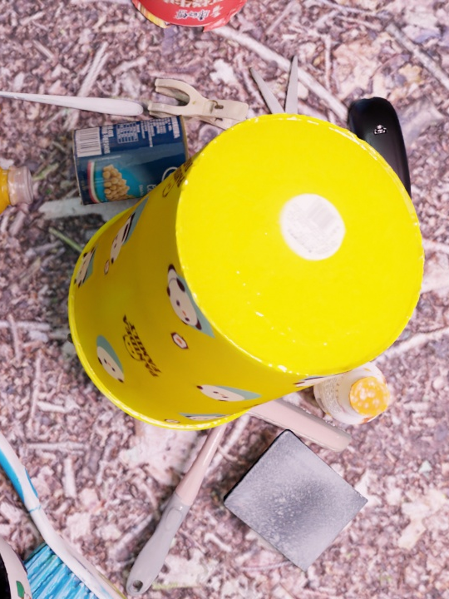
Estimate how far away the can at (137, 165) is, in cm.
75.0
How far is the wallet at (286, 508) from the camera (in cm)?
74.7
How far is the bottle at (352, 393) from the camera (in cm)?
71.9
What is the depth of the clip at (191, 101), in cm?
76.9
